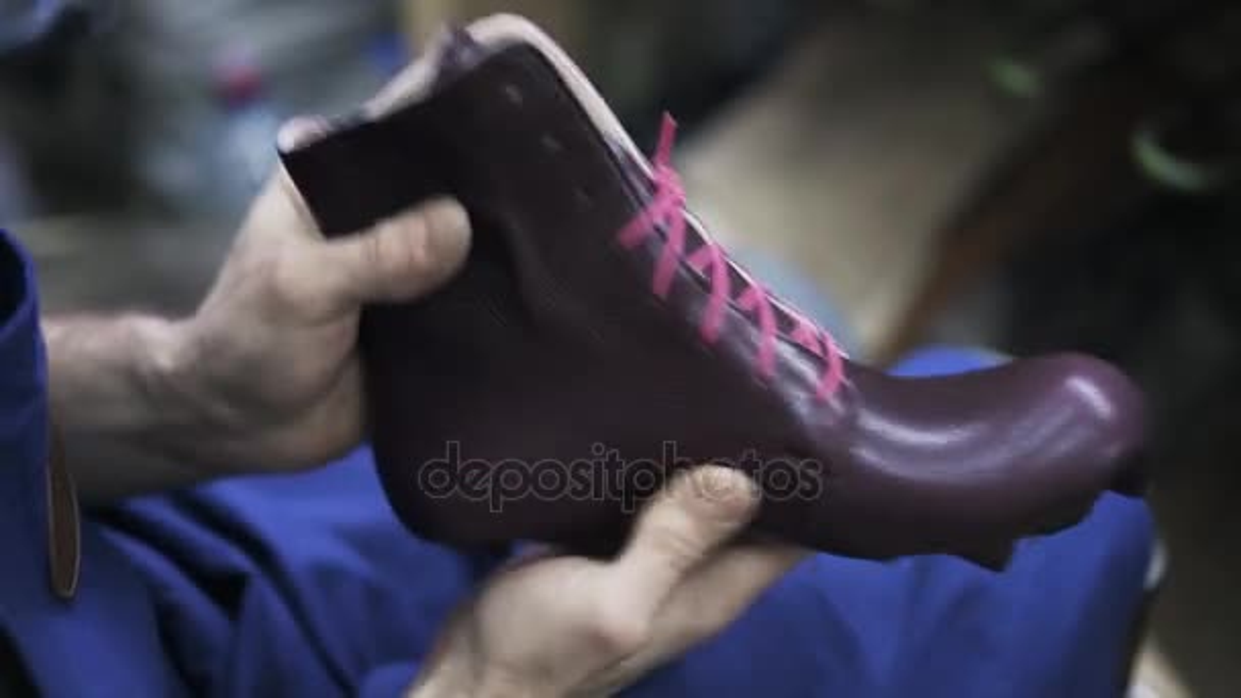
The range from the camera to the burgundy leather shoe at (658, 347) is 65cm.
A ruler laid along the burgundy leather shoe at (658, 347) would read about 31cm.
